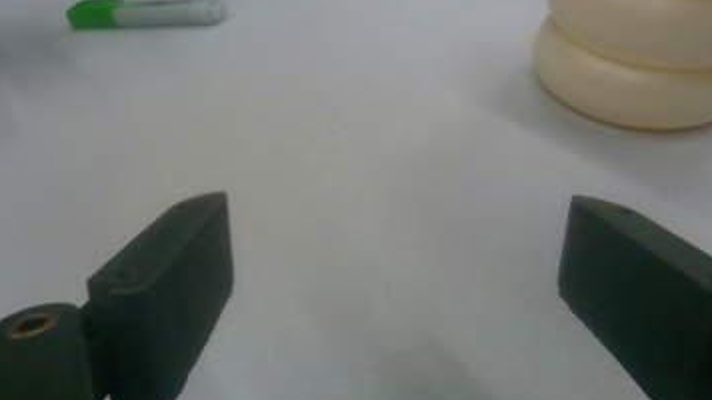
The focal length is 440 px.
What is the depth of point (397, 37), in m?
0.293
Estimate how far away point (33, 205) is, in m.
0.208
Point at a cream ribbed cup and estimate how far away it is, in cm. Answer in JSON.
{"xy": [657, 47], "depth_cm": 18.0}
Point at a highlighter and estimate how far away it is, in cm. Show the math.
Pixel: (147, 13)
Edge pixels: (66, 14), (224, 11)
Size in the image = sqrt((224 - 66)^2 + (14 - 11)^2) = 158 px
True size ≈ 12.2 cm
Distance from the camera = focal length * true size / size in the image = 440 * 12.2 / 158 = 34.0 cm
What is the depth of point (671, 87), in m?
0.191
